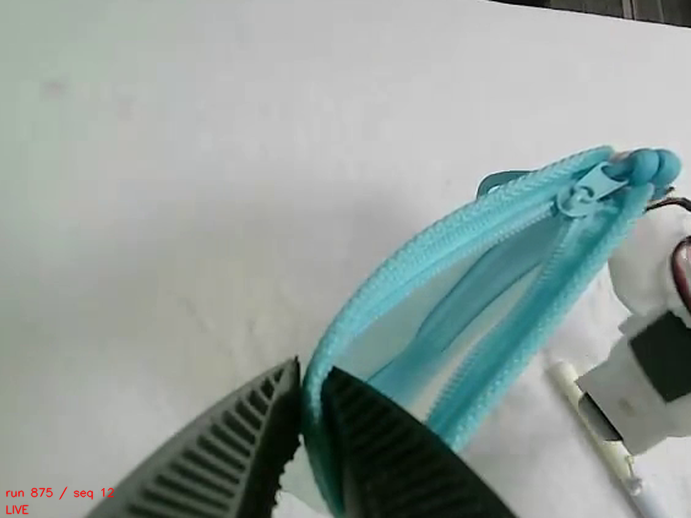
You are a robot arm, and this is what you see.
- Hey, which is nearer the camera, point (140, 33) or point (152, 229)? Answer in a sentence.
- Point (152, 229) is in front.
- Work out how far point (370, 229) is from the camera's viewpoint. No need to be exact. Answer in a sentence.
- Point (370, 229) sits about 37 cm away.
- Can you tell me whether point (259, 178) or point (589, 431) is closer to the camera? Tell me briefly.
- Point (589, 431), I think.
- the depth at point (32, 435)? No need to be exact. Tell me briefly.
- 31 cm from the camera.
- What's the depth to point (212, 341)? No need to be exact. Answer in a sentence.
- It's 34 cm away.
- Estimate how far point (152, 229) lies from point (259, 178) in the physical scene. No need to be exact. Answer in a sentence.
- I'd say 8 cm.
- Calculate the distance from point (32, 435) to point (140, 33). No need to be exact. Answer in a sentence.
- The distance is about 30 cm.
